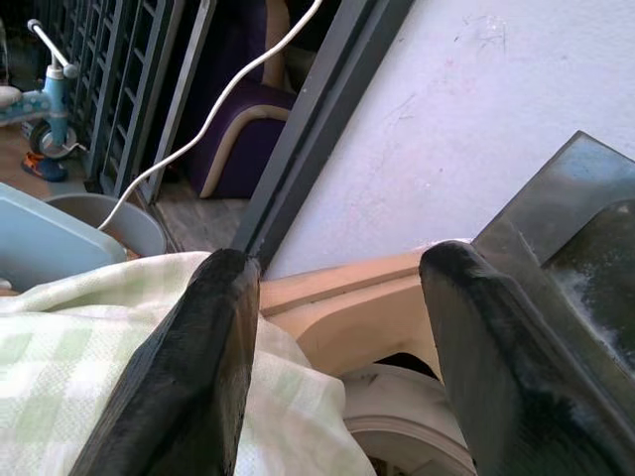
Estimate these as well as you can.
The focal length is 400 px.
[request] Need the closer of the surface at 235,247 and the surface at 385,26 to the camera.
[reply] surface at 385,26
[request] Estimate the distance from the camera to the surface at 409,102. Report lengths in metres.
[reply] 0.608
[request] Camera-to-surface at 441,341 range (metres)?
[reply] 0.094
